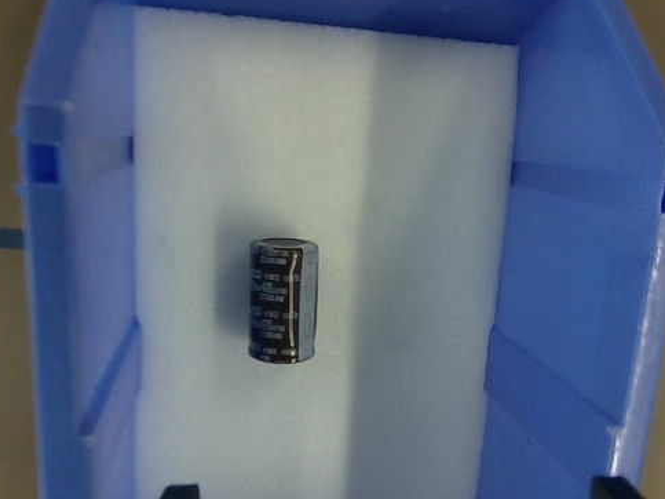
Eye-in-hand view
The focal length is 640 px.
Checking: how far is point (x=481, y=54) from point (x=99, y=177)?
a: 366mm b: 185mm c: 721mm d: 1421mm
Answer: b
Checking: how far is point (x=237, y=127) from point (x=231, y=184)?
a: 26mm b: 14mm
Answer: a
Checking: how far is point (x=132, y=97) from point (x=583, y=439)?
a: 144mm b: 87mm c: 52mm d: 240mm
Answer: d
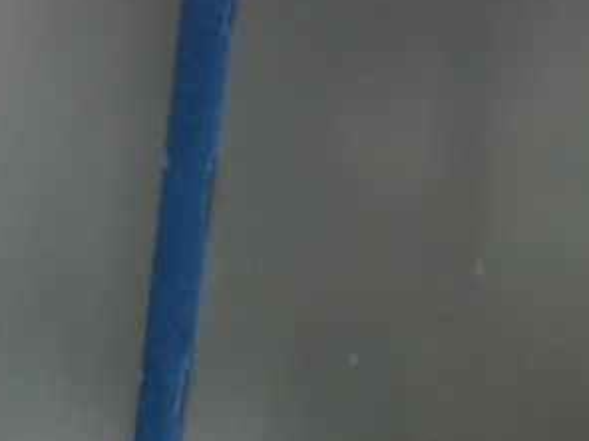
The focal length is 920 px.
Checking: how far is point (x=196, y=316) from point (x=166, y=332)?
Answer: 7mm
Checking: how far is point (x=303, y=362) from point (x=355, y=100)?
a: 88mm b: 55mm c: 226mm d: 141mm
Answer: b
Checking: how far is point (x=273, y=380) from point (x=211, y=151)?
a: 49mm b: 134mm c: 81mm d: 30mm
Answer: a
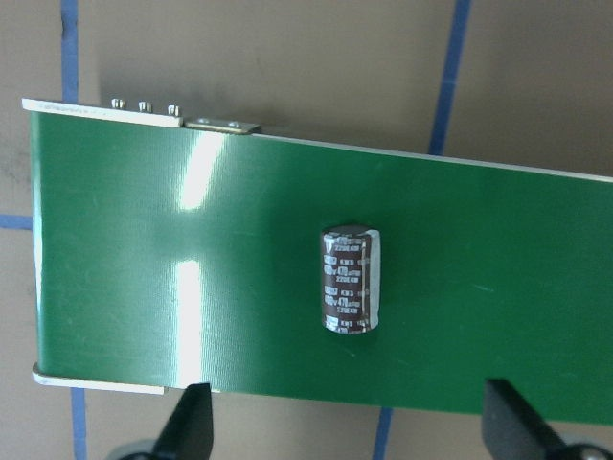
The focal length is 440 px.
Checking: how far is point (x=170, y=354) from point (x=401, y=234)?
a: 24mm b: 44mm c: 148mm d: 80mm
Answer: c
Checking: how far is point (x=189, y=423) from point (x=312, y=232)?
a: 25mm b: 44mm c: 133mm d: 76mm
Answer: c
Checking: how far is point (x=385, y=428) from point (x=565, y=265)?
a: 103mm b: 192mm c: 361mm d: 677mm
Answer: b
